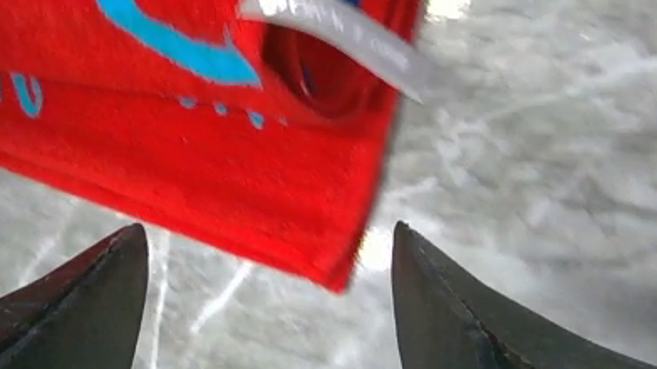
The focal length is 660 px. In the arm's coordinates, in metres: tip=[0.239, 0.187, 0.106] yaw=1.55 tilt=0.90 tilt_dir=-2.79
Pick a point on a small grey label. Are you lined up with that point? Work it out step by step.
Small grey label: at (304, 7)
Going straight down, the gripper lands at: (388, 199)
Offset right in the picture ≈ -0.001 m
Offset up in the picture ≈ 0.057 m
Picture right, in the arm's axes = (cos(yaw), sin(yaw)) = (cos(1.55), sin(1.55)) = (0.021, 1.000)
Picture up, in the arm's axes = (-sin(yaw), cos(yaw)) = (-1.000, 0.021)
Move = offset right × picture right + offset up × picture up = -0.001 × (0.021, 1.000) + 0.057 × (-1.000, 0.021) = (-0.057, 0.000) m
New position = tip + move = (0.239, 0.187) + (-0.057, 0.000) = (0.182, 0.187) m
Distance to move = √((-0.057)² + 0.000²) = 0.057 m
Lined up (within 0.02 m)? 0.057 ≥ 0.02, so no
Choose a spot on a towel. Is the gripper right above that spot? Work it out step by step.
Towel: at (66, 32)
Going straight down, the gripper lands at: (388, 199)
Offset right in the picture ≈ -0.111 m
Offset up in the picture ≈ 0.061 m
Picture right, in the arm's axes = (cos(yaw), sin(yaw)) = (cos(1.55), sin(1.55)) = (0.021, 1.000)
Picture up, in the arm's axes = (-sin(yaw), cos(yaw)) = (-1.000, 0.021)
Move = offset right × picture right + offset up × picture up = -0.111 × (0.021, 1.000) + 0.061 × (-1.000, 0.021) = (-0.063, -0.110) m
New position = tip + move = (0.239, 0.187) + (-0.063, -0.110) = (0.176, 0.077) m
Distance to move = √((-0.063)² + (-0.110)²) = 0.127 m
Lined up (within 0.02 m)? 0.127 ≥ 0.02, so no
